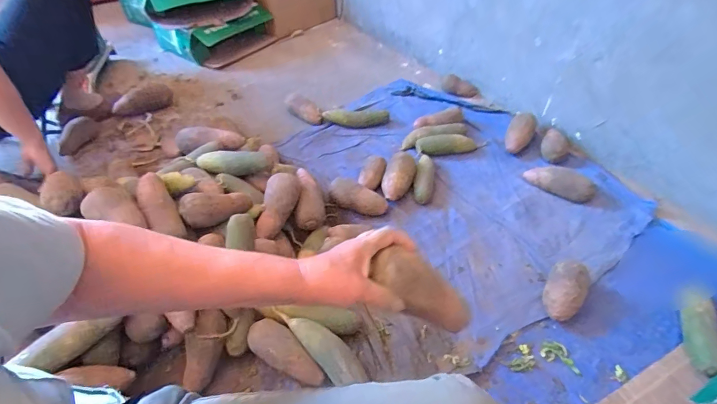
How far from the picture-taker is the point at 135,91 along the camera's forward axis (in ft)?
4.15

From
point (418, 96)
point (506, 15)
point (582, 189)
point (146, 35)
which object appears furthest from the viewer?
point (146, 35)

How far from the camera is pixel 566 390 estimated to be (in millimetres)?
740

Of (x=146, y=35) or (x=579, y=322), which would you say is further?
(x=146, y=35)

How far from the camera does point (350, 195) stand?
3.376 feet

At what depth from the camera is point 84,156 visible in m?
1.10

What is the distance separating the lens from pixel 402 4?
1420 mm

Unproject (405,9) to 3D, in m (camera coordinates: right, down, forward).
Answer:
(0.169, -0.688, 1.427)

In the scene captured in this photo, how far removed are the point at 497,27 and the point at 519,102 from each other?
0.24 m

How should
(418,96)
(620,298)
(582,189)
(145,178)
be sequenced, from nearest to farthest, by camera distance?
(145,178), (620,298), (582,189), (418,96)

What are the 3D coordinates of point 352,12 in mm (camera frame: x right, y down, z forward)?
(-23, -766, 1616)

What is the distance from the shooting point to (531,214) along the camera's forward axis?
101.8cm

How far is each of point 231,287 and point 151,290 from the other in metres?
0.07

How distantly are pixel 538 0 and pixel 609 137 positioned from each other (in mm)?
418

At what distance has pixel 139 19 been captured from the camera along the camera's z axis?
1510 millimetres

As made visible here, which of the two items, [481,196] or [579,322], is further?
[481,196]

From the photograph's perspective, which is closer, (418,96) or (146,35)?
(418,96)

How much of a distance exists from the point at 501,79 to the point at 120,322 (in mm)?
1200

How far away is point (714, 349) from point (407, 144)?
2.656 ft

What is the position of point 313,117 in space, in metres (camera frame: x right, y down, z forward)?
(-0.142, -0.265, 1.256)

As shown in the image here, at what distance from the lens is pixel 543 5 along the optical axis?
107.3 centimetres

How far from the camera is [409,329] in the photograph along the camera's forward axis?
2.694ft

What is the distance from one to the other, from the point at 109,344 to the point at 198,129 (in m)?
0.54
